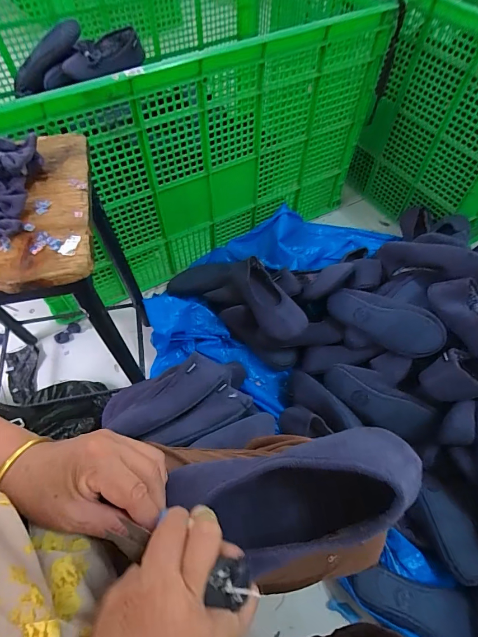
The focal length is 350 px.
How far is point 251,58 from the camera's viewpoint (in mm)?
747

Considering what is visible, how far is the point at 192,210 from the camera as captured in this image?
0.944 meters

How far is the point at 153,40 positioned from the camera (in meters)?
1.350

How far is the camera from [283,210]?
3.551 feet

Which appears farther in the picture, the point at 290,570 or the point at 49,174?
the point at 49,174

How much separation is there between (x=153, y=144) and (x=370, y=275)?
558 millimetres

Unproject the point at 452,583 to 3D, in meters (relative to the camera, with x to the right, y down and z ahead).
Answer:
(0.408, 0.508, 0.619)

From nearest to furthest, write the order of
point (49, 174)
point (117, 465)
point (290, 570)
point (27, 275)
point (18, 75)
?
point (117, 465) → point (290, 570) → point (27, 275) → point (49, 174) → point (18, 75)

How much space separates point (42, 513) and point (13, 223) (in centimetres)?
34.8

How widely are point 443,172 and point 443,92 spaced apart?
0.190 meters

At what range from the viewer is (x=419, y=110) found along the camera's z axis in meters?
1.012

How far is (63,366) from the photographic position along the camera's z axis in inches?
36.73

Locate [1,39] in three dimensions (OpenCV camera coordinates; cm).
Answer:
(-64.9, -75.5, 102.0)

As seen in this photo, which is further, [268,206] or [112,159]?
[268,206]

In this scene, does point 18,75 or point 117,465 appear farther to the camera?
point 18,75

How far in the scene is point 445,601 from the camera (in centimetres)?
58.9

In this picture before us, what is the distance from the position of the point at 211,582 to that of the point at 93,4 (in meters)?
1.468

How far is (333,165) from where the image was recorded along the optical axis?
1.119m

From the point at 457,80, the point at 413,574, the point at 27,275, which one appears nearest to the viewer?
the point at 27,275

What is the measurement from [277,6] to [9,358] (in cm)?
139.2

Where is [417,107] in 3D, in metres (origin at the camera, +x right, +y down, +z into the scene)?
(0.492, -0.573, 1.010)

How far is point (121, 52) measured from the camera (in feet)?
3.446

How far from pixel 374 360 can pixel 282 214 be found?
535mm
